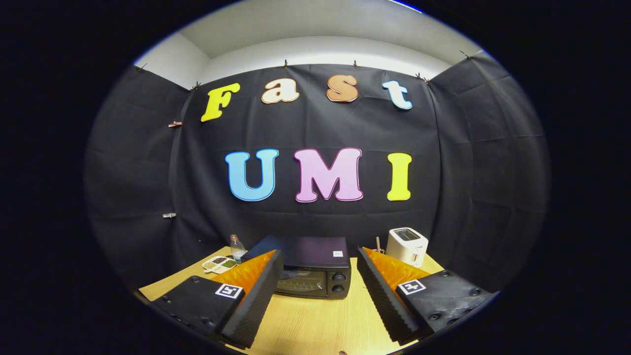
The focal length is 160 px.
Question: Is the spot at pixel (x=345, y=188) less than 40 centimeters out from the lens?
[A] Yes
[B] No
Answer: [B]

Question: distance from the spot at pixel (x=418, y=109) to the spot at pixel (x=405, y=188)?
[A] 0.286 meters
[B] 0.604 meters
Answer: [B]

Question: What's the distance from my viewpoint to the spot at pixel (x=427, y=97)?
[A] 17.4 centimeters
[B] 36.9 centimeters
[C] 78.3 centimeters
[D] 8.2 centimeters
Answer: [C]

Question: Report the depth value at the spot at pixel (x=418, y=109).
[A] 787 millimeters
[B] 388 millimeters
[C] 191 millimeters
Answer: [A]

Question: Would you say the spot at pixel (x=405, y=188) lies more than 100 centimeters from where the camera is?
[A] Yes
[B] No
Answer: [B]

